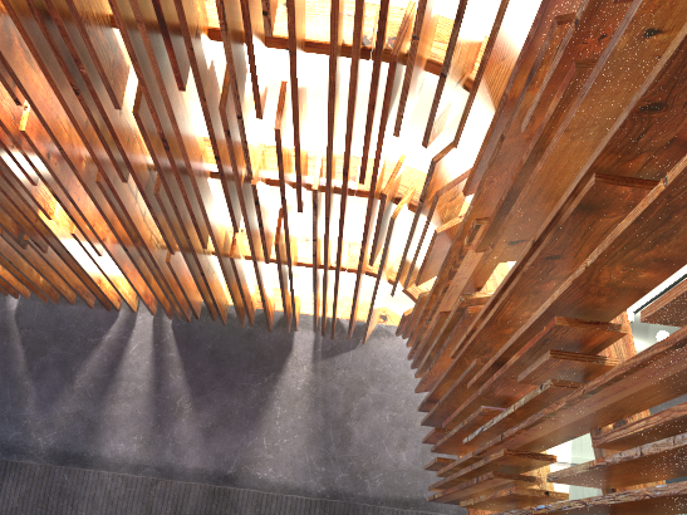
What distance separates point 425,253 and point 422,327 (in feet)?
2.91

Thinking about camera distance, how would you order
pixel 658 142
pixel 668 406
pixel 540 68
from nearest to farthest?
1. pixel 658 142
2. pixel 540 68
3. pixel 668 406

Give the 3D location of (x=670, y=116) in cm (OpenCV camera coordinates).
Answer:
(68, -29, 225)

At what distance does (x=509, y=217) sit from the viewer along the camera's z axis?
3.57m

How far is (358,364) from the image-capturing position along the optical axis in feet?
28.1

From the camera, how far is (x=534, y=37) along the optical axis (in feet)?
9.36

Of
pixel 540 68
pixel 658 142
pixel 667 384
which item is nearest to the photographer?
pixel 658 142

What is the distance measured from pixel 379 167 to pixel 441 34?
883 millimetres

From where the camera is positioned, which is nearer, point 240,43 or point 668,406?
point 240,43

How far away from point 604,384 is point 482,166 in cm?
133

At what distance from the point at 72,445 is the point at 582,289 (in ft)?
20.3

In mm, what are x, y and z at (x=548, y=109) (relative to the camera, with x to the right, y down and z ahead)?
(544, -392, 2894)

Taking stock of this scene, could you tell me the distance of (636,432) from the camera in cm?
249

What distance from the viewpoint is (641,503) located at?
269 centimetres

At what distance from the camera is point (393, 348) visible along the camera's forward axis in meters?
8.60

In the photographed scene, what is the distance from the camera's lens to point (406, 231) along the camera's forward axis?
7766 millimetres

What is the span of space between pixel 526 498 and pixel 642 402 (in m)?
1.49

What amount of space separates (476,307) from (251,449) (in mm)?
4122

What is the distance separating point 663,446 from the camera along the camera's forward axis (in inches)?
92.8

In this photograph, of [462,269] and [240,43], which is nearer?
[240,43]

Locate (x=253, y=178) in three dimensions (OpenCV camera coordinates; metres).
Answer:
(-0.40, -0.35, 4.87)

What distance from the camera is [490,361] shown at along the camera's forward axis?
426 centimetres

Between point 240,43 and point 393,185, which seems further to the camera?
point 393,185
